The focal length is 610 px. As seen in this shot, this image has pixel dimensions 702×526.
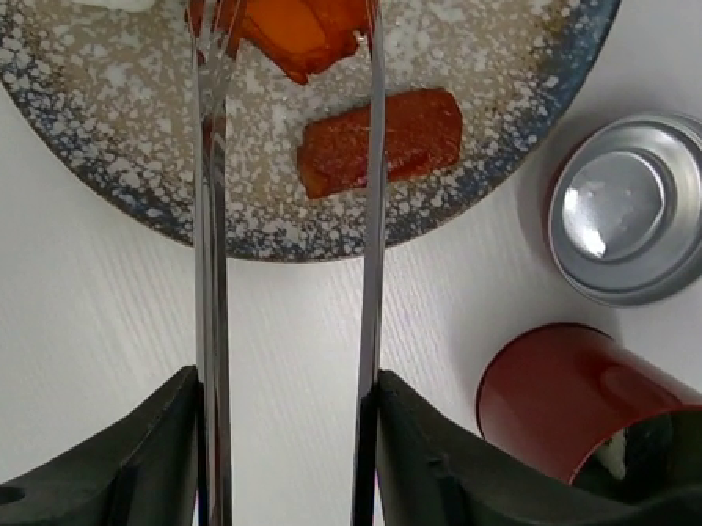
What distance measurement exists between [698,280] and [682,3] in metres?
0.125

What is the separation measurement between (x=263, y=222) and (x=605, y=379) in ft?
0.528

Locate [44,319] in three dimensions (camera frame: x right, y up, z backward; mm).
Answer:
(-150, -27, -286)

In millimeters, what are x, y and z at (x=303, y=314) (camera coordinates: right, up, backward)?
(-24, -26, -303)

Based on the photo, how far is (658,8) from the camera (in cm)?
29.5

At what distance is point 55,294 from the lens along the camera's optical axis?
0.284m

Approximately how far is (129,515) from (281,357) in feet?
0.754

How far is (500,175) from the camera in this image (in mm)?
280

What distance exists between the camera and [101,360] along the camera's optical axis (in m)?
0.294

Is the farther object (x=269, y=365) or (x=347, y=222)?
(x=269, y=365)

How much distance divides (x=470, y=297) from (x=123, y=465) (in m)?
0.247

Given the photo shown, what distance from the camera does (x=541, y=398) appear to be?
27.0 centimetres

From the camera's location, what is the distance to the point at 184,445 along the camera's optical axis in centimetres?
11.6

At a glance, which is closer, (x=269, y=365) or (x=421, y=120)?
(x=421, y=120)

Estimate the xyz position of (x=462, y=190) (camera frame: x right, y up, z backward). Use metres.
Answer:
(0.049, 0.032, -0.282)

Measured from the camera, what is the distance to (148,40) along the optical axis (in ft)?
0.858

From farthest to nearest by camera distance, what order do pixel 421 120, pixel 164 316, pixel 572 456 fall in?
pixel 164 316 → pixel 421 120 → pixel 572 456

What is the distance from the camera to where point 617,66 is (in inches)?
11.72

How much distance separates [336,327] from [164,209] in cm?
10.2

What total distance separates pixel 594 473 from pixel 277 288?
17.1 cm

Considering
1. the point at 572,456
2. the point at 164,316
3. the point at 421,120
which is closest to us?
the point at 572,456

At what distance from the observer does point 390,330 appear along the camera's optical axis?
0.310 meters

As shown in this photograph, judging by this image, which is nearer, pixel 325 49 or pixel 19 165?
pixel 325 49
